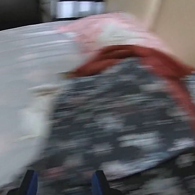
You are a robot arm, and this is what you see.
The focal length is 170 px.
The spot at pixel (x=32, y=141) from the rust-red garment seen at (x=174, y=70), distance?
a. 1.650 m b. 0.159 m c. 0.756 m d. 0.347 m

d.

how far away is the rust-red garment seen at (x=174, y=70) from the camera in this shot
a. 1.532 m b. 0.333 m c. 3.286 m d. 0.714 m

b.

i need the depth for the spot at pixel (x=15, y=126)
a. 0.195 m b. 0.097 m c. 0.390 m

c.

Give me the direct distance from the spot at pixel (x=143, y=16) to the spot at pixel (x=108, y=92).
a. 0.708 m b. 1.213 m

a.

How far does the spot at pixel (x=120, y=47) lie from the point of view of this shot?
a. 0.224 m b. 0.440 m c. 0.864 m d. 1.696 m

b.

what is distance of the spot at pixel (x=32, y=141) to the camera
a. 0.368 m b. 0.224 m c. 0.603 m

a.

How distant is the spot at pixel (x=146, y=73) from the spot at pixel (x=174, y=38)?
a. 4.551 m b. 2.228 m c. 1.091 m d. 0.534 m

d.

